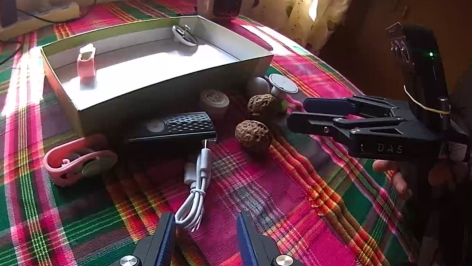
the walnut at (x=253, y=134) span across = 29 millimetres.
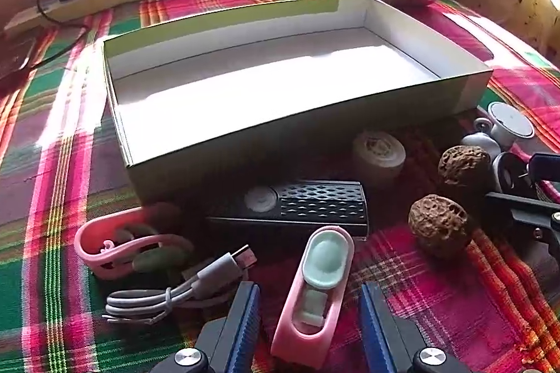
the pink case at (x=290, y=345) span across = 17 millimetres.
